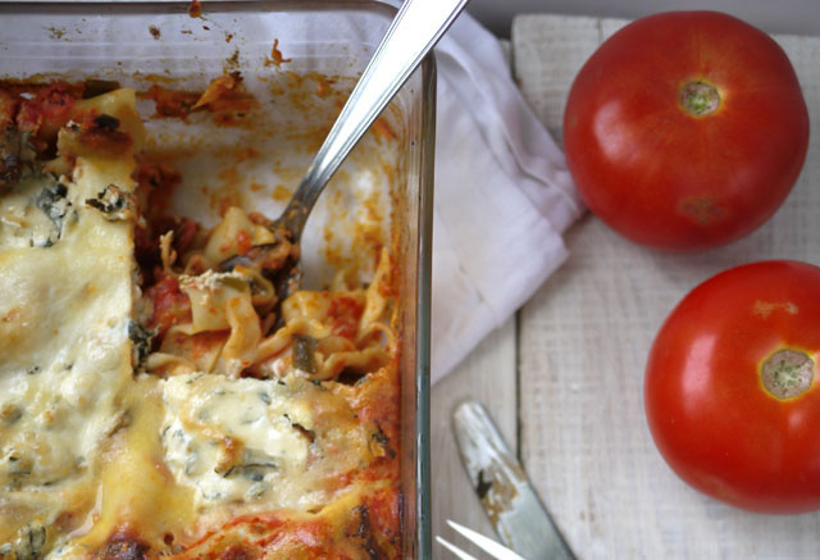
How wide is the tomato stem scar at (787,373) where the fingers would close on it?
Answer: 0.6 in.
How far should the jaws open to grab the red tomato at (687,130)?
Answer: 3.1 in.
